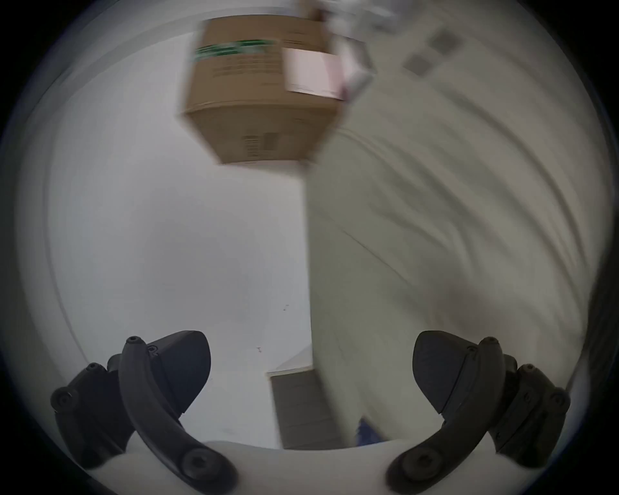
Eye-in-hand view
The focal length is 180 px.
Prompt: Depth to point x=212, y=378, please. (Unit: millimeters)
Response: 1106 millimeters

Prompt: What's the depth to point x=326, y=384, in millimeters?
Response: 949 millimeters

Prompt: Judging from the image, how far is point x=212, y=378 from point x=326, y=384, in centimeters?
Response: 92.6 centimeters

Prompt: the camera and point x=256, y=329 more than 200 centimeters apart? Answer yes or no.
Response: No

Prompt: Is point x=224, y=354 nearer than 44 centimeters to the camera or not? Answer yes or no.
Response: No

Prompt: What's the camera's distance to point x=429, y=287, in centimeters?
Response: 27.1 centimeters

